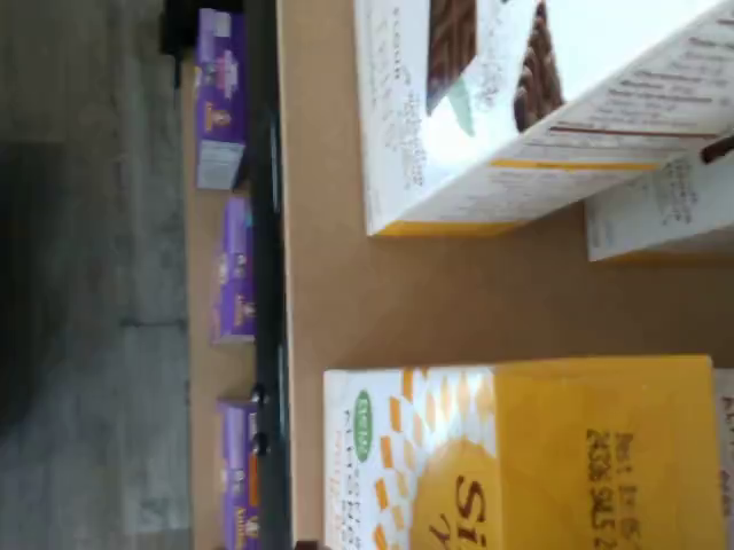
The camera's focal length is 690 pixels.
depth order point (162, 243) vs point (585, 336) - farther:
point (162, 243)
straight-line distance point (697, 487) to point (344, 185):
165 mm
camera depth of point (697, 487):
122 mm
nearer to lens (point (344, 185) / point (374, 452)):
point (374, 452)
